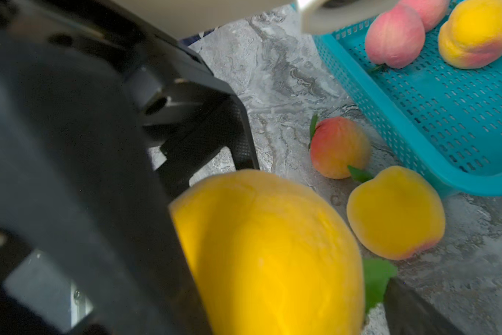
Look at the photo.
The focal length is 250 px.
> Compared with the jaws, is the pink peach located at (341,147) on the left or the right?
Right.
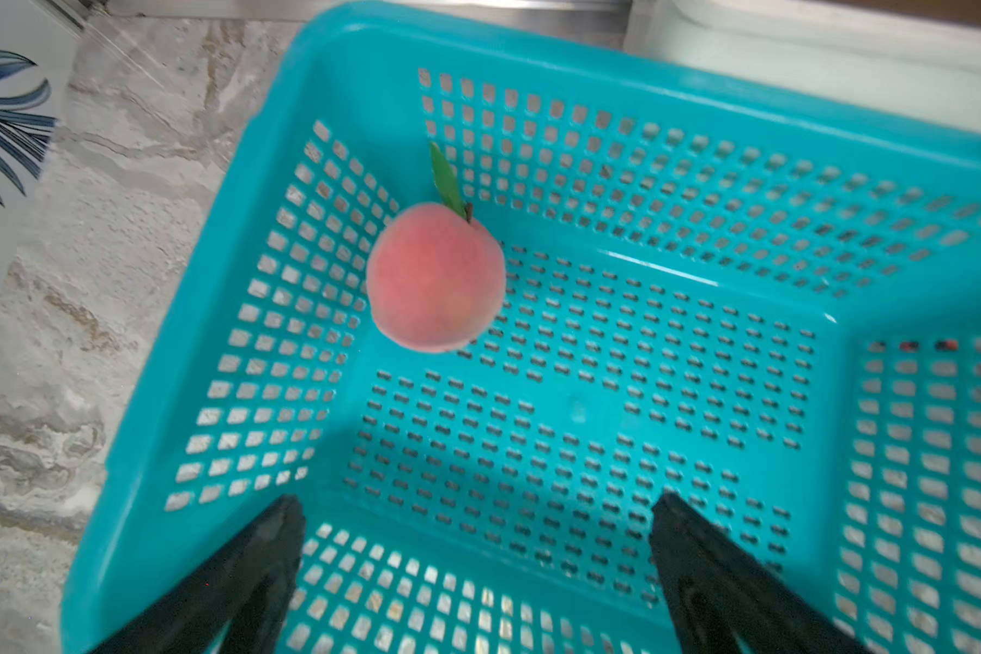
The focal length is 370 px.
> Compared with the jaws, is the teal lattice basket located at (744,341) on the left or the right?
Right.
